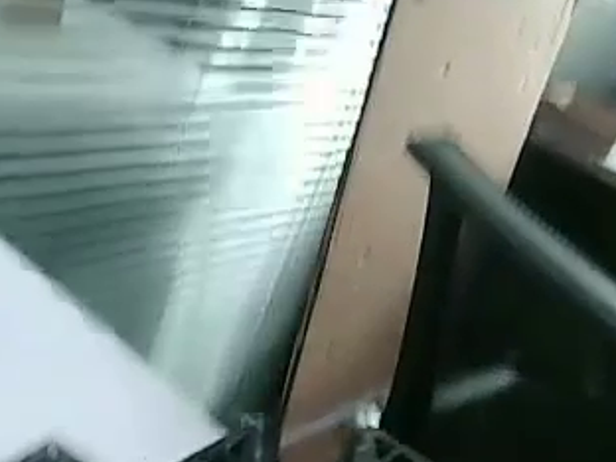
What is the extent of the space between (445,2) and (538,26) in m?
0.20

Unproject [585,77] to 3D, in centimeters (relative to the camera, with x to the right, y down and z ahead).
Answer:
(40.5, -22.3, 134.1)

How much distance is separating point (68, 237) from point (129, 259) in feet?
0.29

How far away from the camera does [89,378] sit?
535 mm

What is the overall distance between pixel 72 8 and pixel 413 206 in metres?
0.48

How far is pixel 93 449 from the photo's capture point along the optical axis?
1.597ft

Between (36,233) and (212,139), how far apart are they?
0.20 m

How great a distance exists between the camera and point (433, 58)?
97.4 centimetres

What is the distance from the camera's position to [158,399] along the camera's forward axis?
541 mm

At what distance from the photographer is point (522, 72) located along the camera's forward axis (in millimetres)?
1117

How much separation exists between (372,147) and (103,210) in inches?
11.37

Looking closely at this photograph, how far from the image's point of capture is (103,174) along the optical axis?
2.774 feet

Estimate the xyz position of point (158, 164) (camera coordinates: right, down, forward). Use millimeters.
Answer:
(-147, -65, 890)

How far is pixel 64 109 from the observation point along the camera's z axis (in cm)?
78.0

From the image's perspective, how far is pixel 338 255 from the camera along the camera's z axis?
997 mm

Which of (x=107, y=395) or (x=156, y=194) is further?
(x=156, y=194)

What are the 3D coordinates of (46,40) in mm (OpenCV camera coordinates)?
(-212, -154, 736)

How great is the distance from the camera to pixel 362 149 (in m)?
0.95

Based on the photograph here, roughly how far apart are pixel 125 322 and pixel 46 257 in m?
0.15

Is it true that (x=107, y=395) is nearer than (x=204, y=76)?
Yes
